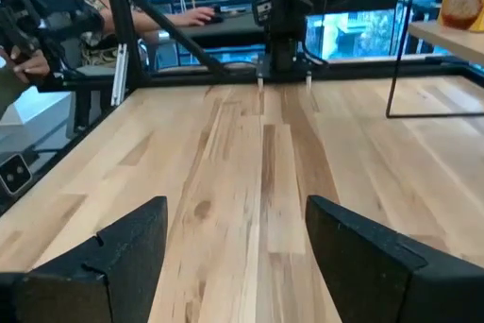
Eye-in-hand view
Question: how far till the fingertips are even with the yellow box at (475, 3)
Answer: Roughly 0.285 m ahead of the tips.

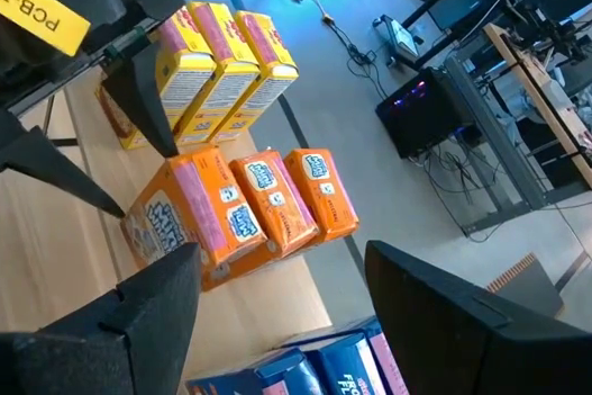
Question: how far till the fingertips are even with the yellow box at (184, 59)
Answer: Roughly 0.183 m ahead of the tips.

